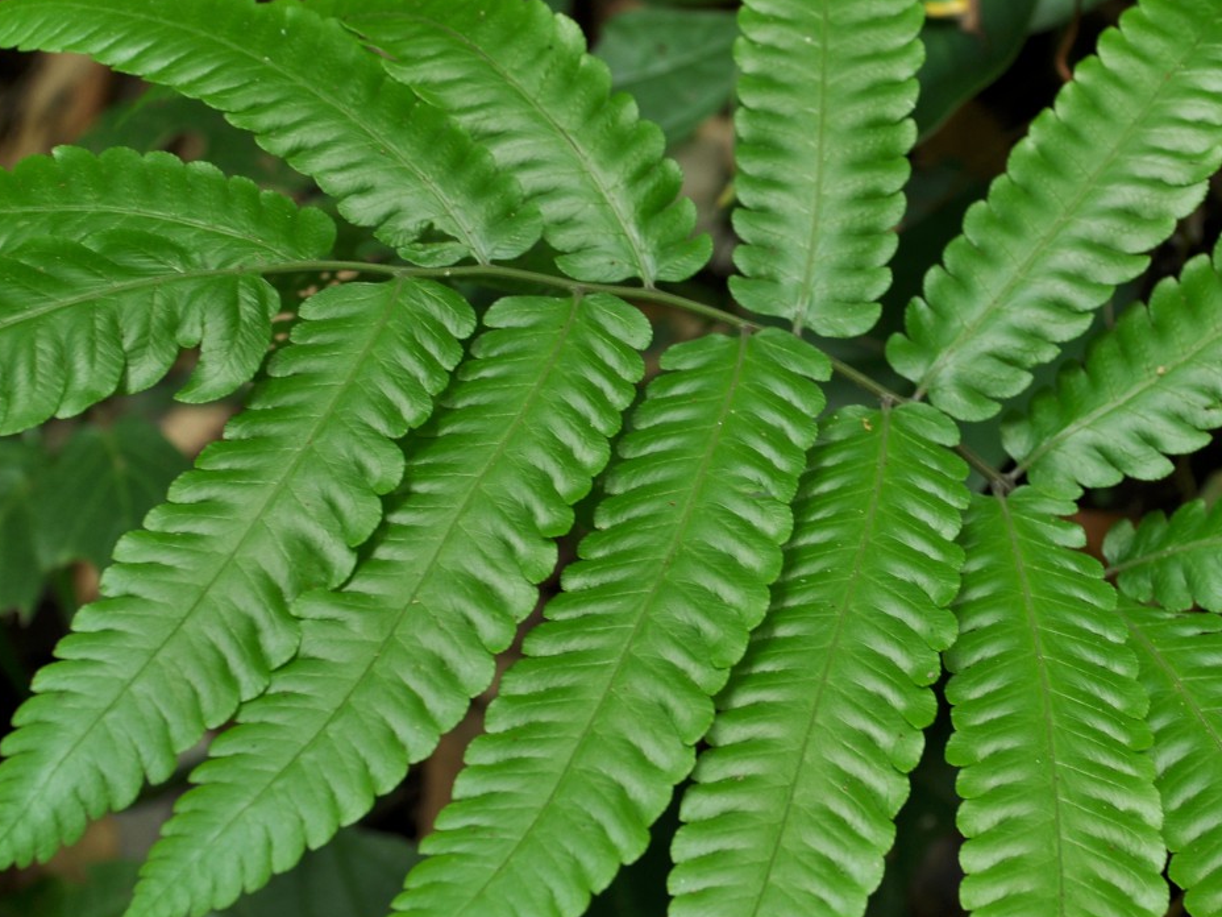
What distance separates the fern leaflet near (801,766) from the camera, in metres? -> 0.308
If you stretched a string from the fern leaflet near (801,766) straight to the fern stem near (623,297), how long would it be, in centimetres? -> 9.8
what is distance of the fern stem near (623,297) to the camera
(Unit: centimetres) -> 35.5
